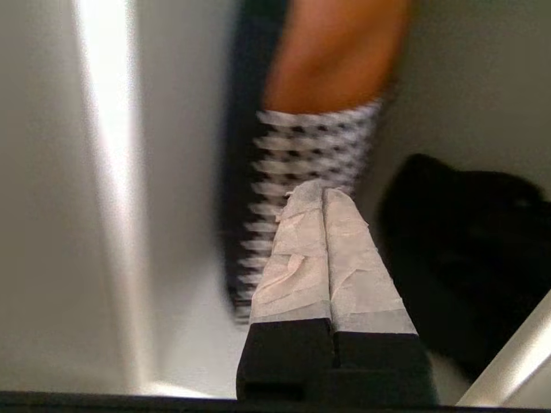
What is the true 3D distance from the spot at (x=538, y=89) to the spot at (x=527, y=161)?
118 millimetres
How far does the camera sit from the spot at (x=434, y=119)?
600 millimetres
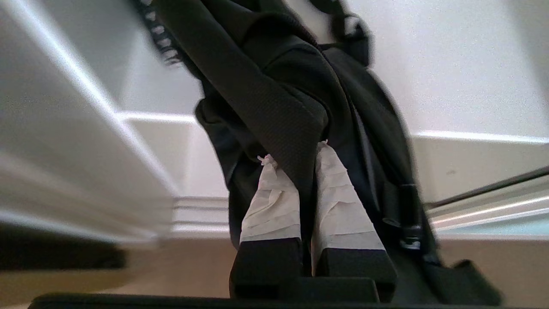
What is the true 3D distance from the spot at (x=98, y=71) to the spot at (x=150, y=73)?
90 millimetres
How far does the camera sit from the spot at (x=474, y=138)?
440 millimetres
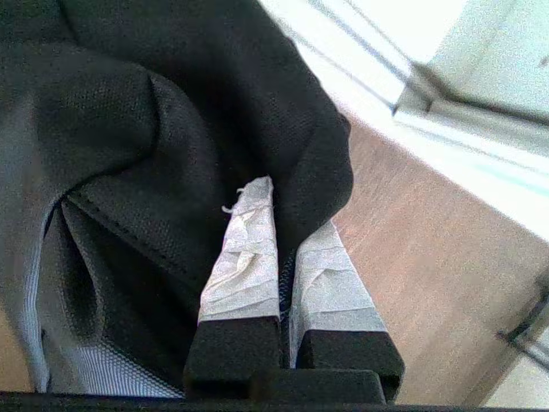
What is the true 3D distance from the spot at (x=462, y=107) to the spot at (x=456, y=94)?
52 millimetres
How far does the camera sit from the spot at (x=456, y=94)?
568 millimetres
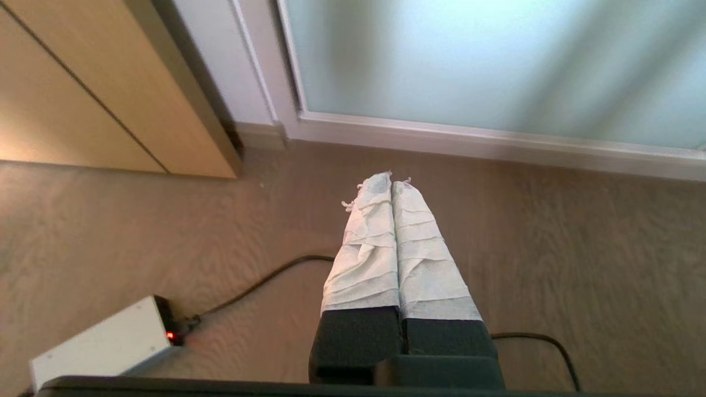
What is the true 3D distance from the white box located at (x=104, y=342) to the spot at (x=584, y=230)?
944 millimetres
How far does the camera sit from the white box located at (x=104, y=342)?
606 millimetres
